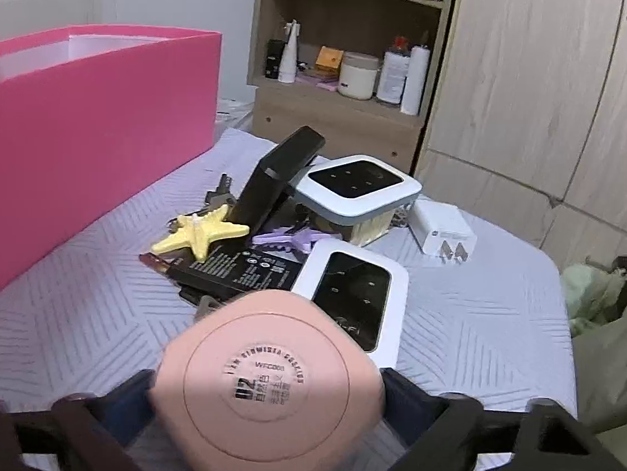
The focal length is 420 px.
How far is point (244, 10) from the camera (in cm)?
123.6
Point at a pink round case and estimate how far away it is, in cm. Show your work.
Position in the image: (266, 395)
Edge pixels: (183, 453), (349, 337)
Apparent size = √((349 − 183)² + (453 − 337)²) = 203 px
Physical size ≈ 5.8 cm
Depth = focal length × physical size / apparent size = 420 × 5.8 / 203 = 12.0 cm
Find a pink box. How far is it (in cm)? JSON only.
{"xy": [56, 126], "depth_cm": 18.3}
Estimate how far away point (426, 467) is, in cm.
6.3
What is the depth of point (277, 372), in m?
0.115
